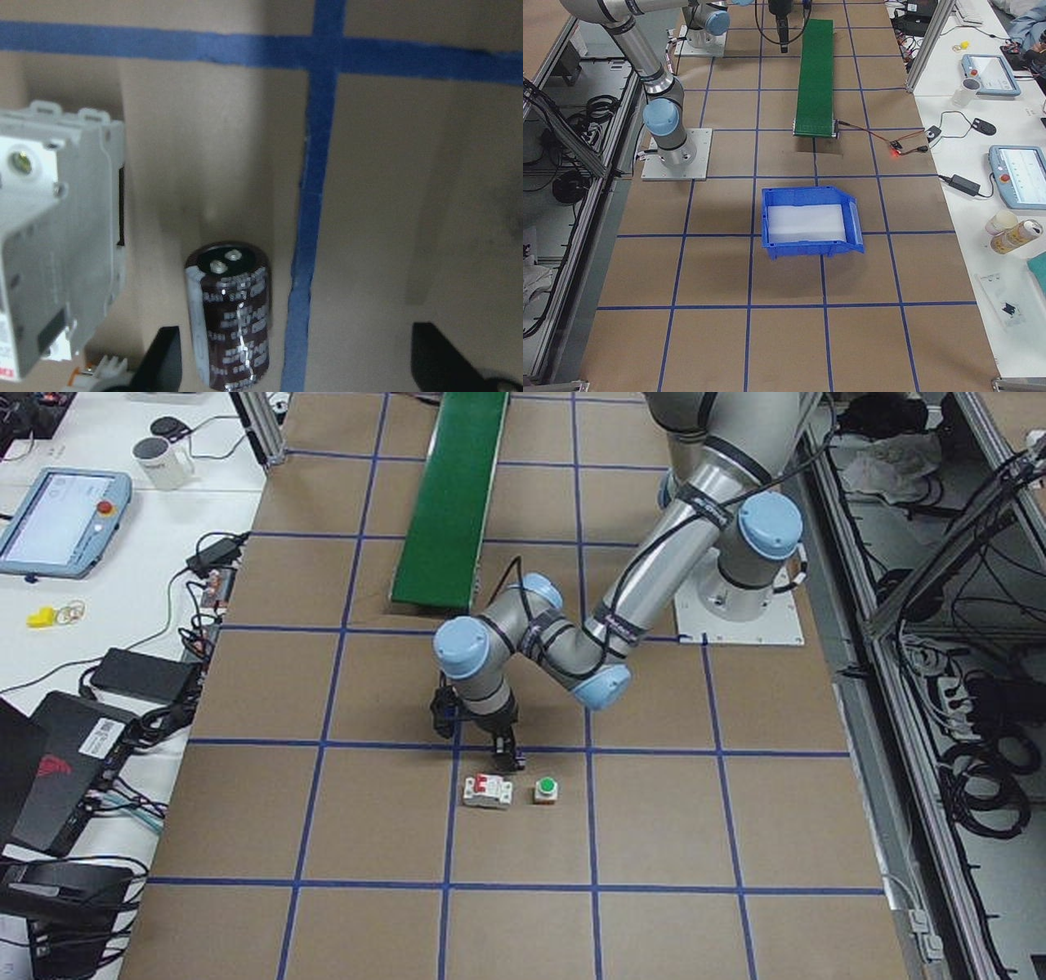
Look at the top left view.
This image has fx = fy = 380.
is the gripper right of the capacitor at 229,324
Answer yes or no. yes
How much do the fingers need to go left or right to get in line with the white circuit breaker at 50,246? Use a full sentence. The left/right displacement of the white circuit breaker at 50,246 relative to the tool tip is 7.2 cm to the left.
